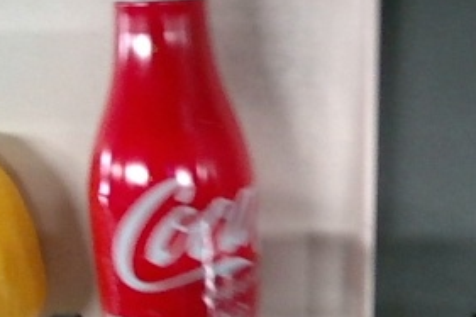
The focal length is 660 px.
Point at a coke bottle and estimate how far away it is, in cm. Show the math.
Location: (170, 178)
Endpoints: (91, 225), (255, 209)
Span in the image = √((255 − 91)² + (225 − 209)²) = 165 px
Physical span ≈ 4.6 cm
Depth = focal length × physical span / span in the image = 660 × 4.6 / 165 = 18.4 cm
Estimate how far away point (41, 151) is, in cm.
23.6
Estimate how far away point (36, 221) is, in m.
0.240
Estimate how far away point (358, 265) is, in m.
0.236
